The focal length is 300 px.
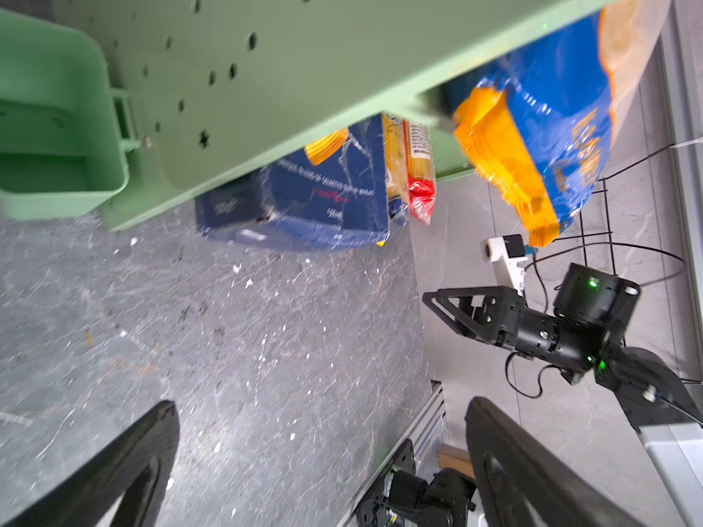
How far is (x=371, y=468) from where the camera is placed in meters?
0.542

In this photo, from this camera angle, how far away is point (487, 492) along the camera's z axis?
9.6 centimetres

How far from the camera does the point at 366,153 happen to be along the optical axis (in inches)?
9.72

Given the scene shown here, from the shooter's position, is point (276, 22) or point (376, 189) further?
point (376, 189)

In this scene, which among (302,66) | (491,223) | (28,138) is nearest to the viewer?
(302,66)

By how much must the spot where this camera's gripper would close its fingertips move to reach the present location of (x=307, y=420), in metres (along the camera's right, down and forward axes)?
(-0.054, 0.160, 0.328)

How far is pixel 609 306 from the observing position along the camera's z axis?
386 millimetres

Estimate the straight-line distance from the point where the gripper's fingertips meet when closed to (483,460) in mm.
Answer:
51

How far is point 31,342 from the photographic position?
7.82 inches

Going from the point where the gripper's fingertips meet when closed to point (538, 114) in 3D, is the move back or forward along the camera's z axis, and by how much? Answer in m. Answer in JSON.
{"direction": "forward", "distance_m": 0.020}

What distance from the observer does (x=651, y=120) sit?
556mm

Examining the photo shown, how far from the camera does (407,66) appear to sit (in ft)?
0.269

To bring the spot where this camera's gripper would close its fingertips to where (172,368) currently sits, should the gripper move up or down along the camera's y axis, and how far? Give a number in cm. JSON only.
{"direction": "down", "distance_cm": 5.0}

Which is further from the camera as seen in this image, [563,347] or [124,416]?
[563,347]

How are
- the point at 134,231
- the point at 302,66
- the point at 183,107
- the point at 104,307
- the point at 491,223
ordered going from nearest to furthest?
the point at 302,66 < the point at 183,107 < the point at 104,307 < the point at 134,231 < the point at 491,223

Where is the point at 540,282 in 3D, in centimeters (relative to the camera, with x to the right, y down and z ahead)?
(40.4, 3.6, 68.2)

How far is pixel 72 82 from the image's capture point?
18.0cm

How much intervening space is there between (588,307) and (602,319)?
1.9 cm

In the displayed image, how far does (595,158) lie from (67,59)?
0.306 m

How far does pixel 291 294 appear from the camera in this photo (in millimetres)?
416

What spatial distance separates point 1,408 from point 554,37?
0.360 metres

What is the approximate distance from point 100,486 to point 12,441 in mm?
239

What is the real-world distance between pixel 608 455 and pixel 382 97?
0.862 metres

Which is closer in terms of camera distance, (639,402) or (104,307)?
(104,307)

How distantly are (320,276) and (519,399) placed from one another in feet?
1.893

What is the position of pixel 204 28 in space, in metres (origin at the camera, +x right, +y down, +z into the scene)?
(-0.066, -0.099, 0.122)

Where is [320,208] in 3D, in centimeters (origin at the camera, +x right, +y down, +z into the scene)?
(-2.1, -3.4, 18.8)
